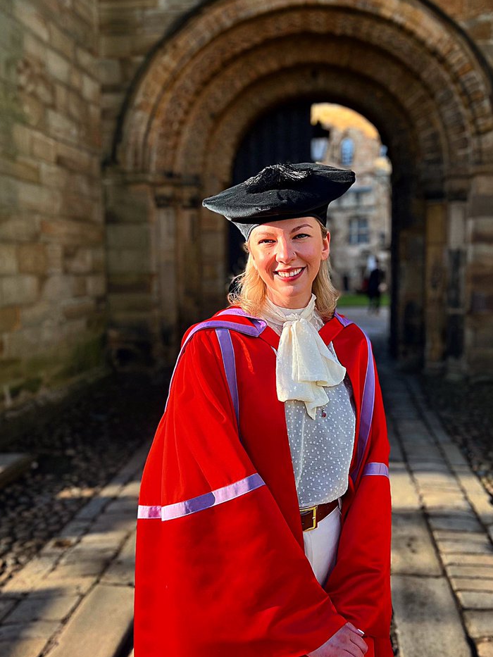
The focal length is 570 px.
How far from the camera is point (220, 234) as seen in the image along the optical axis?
7342 mm

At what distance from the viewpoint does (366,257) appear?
28.7 meters

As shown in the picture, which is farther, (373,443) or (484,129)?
(484,129)

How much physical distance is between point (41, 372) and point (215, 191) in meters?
3.24

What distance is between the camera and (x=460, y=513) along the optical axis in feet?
11.3

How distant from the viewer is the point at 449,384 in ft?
21.3

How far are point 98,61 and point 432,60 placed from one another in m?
3.84

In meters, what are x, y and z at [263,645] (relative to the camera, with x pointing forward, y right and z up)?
(1.20, 0.04, -0.65)

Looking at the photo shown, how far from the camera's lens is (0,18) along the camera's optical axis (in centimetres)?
468

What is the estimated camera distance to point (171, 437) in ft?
4.36

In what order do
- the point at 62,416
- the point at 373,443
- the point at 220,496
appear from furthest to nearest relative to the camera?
the point at 62,416 > the point at 373,443 > the point at 220,496

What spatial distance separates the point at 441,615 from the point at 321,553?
4.79 ft

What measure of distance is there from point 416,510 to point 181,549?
2.63 metres

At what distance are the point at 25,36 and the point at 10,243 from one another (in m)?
1.89

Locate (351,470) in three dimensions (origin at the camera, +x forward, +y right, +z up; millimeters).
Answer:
(1490, 276, -369)

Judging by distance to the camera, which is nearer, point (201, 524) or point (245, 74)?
point (201, 524)

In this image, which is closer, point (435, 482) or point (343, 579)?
point (343, 579)

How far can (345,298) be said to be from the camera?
22.5 metres

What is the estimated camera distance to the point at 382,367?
291 inches

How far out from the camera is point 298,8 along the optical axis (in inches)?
248

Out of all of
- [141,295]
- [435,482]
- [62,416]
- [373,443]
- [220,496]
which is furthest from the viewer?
[141,295]

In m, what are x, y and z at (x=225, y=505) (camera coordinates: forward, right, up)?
(1.24, -0.05, -0.38)

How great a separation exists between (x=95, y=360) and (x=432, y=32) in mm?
5256
